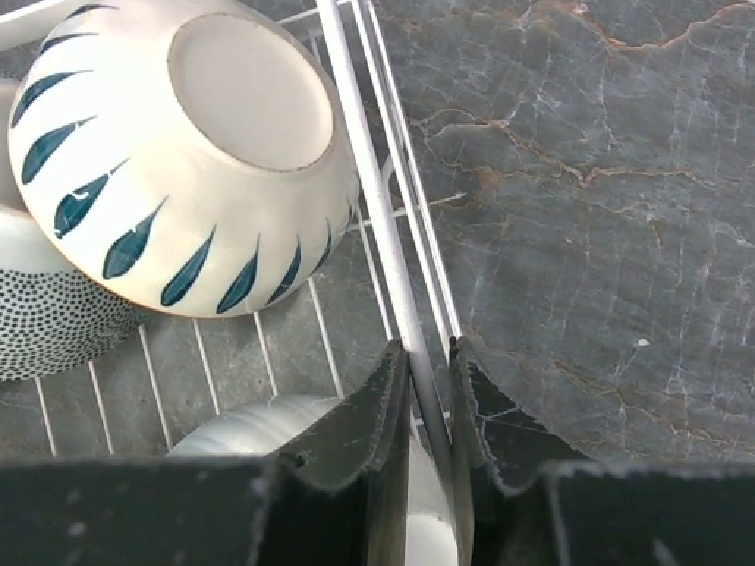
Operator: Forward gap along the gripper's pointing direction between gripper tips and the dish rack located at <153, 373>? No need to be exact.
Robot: 0.07 meters more.
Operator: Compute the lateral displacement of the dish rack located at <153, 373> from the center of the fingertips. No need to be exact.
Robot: 0.14 meters to the left, roughly.
